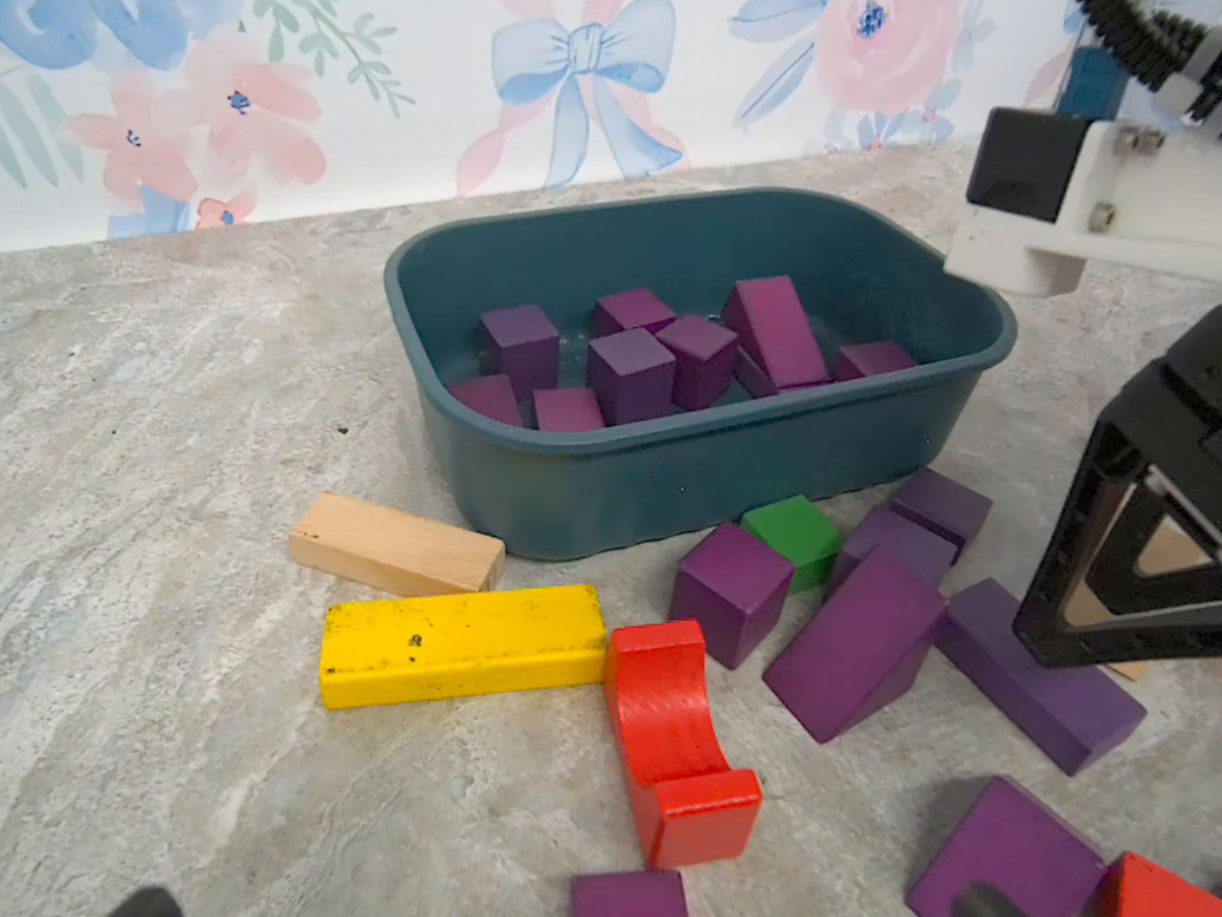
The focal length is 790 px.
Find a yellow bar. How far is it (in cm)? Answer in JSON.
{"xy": [433, 647], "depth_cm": 24.8}
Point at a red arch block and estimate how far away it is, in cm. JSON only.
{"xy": [692, 794], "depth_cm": 20.3}
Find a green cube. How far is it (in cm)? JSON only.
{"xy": [787, 524], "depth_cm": 29.6}
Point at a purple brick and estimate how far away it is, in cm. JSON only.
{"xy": [1070, 711], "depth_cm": 24.0}
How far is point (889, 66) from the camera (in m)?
0.666
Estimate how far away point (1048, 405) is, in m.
0.389
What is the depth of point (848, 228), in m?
0.396
